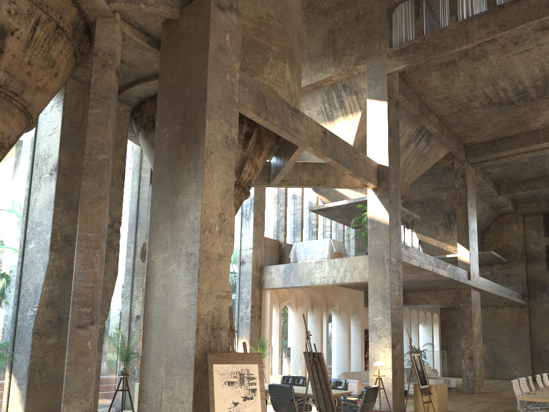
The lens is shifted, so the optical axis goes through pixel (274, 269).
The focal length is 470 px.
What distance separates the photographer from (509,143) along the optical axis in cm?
1734

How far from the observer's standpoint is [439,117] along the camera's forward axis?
1602 cm

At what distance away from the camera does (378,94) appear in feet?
41.4

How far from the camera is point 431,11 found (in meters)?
17.1

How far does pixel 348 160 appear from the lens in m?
11.0

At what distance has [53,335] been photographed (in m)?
8.29

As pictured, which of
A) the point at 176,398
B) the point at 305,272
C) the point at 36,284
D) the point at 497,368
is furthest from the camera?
the point at 497,368

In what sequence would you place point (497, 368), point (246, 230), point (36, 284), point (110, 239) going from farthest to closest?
1. point (497, 368)
2. point (246, 230)
3. point (110, 239)
4. point (36, 284)

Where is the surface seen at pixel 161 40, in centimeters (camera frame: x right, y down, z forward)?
(-172, -347, 714)

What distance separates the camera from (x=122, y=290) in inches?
1685

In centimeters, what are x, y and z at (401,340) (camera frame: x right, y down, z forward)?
(320, 179, 1189)

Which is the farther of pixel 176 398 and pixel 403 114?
pixel 403 114

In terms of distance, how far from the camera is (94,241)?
21.1ft

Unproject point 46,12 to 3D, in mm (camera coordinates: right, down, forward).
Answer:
(-3055, -3448, 6309)

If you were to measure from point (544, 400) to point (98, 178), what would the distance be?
27.9 ft

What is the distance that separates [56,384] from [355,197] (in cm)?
1075

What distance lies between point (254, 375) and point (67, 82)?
647 cm

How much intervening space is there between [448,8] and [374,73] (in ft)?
7.58

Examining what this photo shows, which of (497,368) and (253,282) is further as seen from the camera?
(497,368)

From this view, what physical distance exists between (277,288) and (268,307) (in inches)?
25.3

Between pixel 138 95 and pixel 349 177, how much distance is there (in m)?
5.61

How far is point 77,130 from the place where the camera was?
8586mm

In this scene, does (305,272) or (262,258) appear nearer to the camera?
(305,272)
